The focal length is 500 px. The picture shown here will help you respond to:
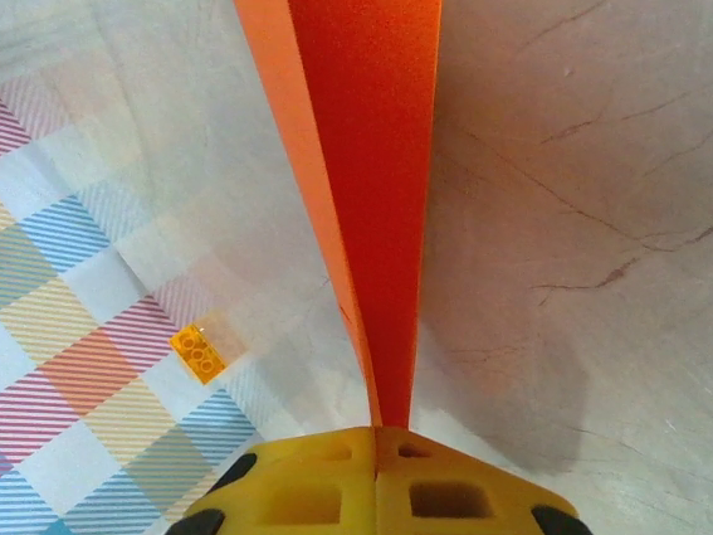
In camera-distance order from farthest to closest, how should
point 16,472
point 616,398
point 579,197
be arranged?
point 16,472 > point 616,398 > point 579,197

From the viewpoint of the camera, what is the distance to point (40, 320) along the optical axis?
0.654 m

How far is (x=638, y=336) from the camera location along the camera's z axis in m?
0.104

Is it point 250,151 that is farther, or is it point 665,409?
point 250,151

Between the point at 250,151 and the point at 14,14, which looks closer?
the point at 250,151

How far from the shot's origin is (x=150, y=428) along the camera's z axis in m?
0.689

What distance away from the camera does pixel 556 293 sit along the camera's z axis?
0.376 feet

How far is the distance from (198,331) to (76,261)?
0.870 ft

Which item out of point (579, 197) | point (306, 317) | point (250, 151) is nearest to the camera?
point (579, 197)

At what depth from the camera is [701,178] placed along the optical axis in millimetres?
76

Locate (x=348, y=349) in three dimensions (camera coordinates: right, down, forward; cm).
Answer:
(-0.3, 3.9, 23.5)

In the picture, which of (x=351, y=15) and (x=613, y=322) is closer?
(x=351, y=15)

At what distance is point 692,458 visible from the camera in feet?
0.370

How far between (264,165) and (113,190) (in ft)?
0.995

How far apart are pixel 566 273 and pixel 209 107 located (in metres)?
0.149

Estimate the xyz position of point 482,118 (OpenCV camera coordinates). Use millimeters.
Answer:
(26, -31, 101)

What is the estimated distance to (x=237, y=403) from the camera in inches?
27.42

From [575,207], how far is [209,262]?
0.275m

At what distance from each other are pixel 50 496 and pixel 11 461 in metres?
0.065

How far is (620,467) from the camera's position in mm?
135

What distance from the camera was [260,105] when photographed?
16.4 centimetres

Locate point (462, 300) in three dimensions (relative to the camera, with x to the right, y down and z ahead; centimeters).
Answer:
(3.1, 1.0, 14.4)

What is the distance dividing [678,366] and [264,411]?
48.7cm
